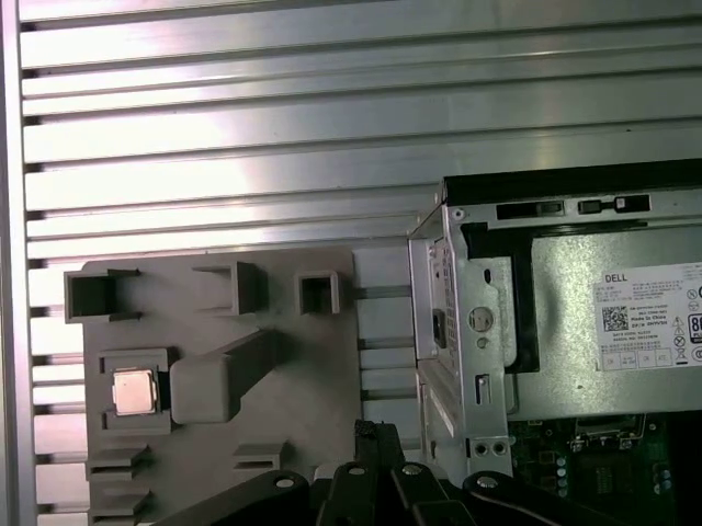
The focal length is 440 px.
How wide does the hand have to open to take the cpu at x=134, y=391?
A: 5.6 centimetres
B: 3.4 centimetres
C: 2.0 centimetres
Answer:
B: 3.4 centimetres
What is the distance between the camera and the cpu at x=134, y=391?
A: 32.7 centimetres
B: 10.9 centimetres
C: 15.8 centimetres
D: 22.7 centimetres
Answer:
A: 32.7 centimetres
